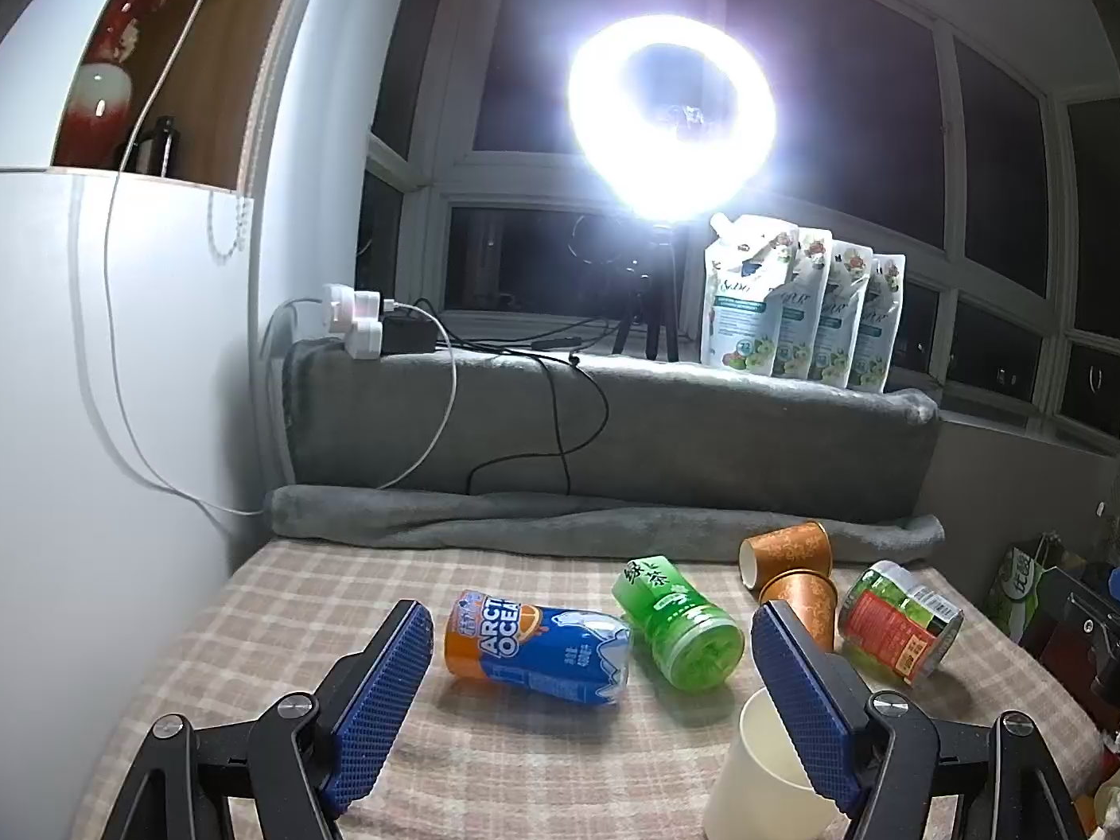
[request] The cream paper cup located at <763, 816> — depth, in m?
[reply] It's roughly 0.179 metres from the lens.
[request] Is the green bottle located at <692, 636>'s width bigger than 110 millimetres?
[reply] No
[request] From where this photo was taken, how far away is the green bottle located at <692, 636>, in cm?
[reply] The depth is 31.7 centimetres.
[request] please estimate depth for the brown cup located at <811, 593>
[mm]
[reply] It's about 363 millimetres away.
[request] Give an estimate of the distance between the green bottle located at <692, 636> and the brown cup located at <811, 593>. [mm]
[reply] It's about 120 millimetres.
